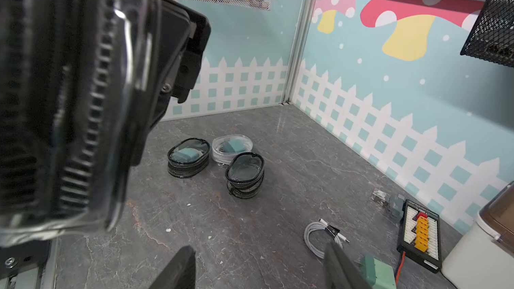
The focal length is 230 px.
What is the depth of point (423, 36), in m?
0.545
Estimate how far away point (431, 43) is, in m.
0.534
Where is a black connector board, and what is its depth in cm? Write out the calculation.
Pixel: (418, 234)
Endpoints: (398, 234), (439, 237)
Apparent size = sqrt((439 - 398)**2 + (237 - 234)**2) = 41 px
Actual size ~ 8.5 cm
Distance = focal length * actual size / apparent size = 230 * 8.5 / 41 = 47.7 cm
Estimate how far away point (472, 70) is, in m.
0.478
